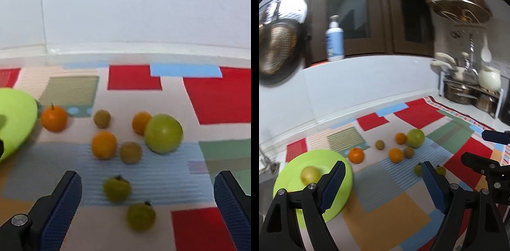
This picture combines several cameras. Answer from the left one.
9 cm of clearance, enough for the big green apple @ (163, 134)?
Yes.

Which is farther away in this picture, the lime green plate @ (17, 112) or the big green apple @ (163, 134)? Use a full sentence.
Between the big green apple @ (163, 134) and the lime green plate @ (17, 112), the one that lies farther from the camera is the lime green plate.

